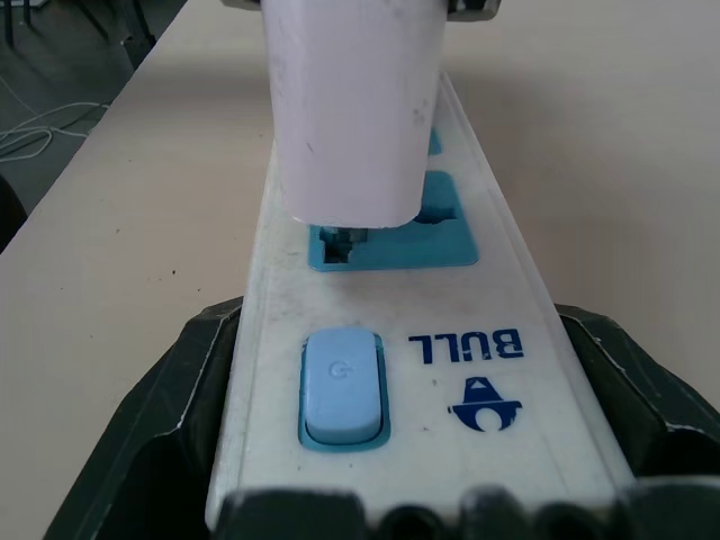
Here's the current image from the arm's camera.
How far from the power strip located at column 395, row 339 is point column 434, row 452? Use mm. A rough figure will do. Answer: About 19 millimeters.
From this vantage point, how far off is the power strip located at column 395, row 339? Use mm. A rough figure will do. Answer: About 73 millimeters.
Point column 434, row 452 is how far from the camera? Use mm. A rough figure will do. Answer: About 61 millimeters.
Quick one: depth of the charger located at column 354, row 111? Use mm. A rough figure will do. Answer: About 59 millimeters.
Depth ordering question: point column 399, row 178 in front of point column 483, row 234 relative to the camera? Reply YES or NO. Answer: YES.
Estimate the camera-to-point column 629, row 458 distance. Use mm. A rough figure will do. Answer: About 66 millimeters.
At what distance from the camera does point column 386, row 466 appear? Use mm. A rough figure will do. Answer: About 60 millimeters.
